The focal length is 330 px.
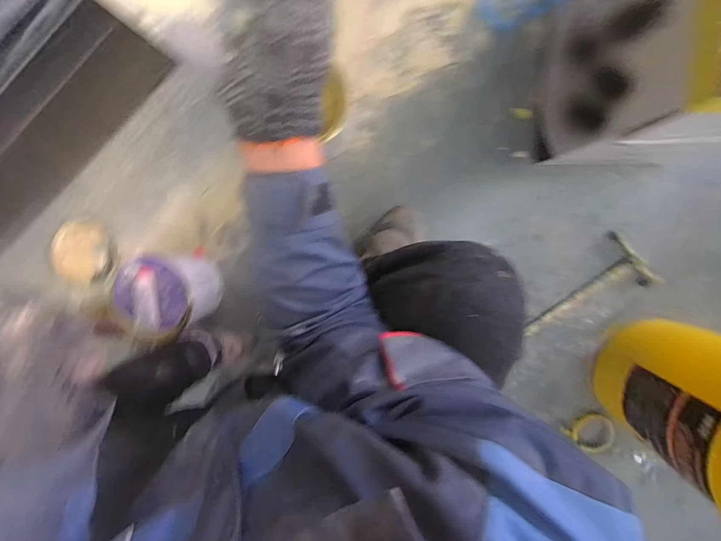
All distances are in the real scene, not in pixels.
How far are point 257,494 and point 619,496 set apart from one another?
0.21 meters

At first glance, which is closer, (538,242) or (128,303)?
(128,303)

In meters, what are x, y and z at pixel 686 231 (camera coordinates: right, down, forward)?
(0.795, -0.094, 0.807)

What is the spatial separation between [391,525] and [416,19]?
32.01 inches

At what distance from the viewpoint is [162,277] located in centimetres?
61.7

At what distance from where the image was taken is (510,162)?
2.323ft

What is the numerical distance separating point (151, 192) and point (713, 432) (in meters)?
1.08

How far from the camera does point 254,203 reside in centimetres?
28.0

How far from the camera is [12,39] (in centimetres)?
31.1

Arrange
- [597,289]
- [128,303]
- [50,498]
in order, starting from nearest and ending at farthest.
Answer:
[50,498] → [128,303] → [597,289]

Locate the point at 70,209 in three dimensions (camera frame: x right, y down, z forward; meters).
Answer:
(-0.647, -0.135, 0.737)

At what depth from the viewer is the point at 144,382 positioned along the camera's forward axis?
1.864 ft

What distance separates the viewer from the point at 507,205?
73.5 centimetres

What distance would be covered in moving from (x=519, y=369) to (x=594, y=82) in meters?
0.57

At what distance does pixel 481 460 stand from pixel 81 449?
28.1cm

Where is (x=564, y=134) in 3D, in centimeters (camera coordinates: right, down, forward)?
(37.2, -24.7, 60.3)

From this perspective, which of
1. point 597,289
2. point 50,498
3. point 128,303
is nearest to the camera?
point 50,498

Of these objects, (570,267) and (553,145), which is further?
(570,267)

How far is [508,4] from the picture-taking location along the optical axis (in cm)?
64.3

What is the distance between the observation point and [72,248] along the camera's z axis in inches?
29.07

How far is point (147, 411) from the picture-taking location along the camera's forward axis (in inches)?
22.51

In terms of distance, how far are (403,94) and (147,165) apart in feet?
1.88
